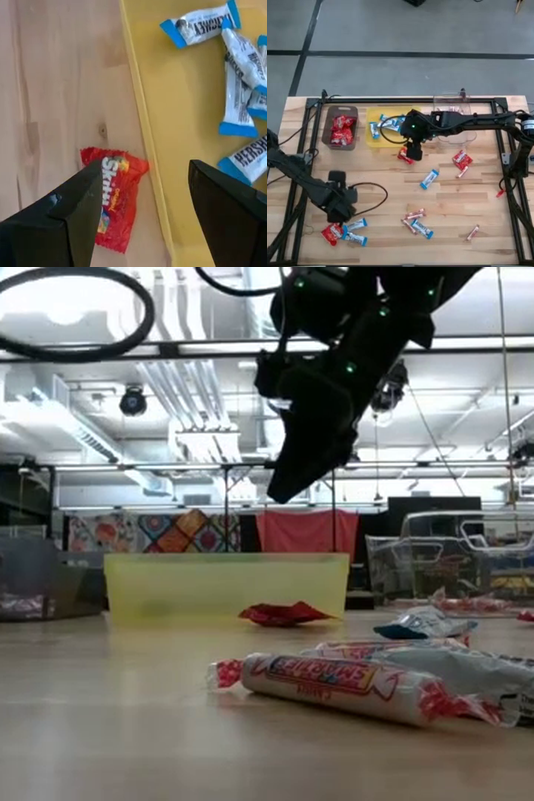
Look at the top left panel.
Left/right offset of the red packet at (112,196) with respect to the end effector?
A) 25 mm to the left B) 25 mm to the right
A) 25 mm to the left
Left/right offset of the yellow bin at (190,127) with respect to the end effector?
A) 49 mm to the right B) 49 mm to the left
A) 49 mm to the right
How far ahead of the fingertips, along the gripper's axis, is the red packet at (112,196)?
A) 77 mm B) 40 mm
A) 77 mm
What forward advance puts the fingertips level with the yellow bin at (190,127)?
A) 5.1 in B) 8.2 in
A) 5.1 in
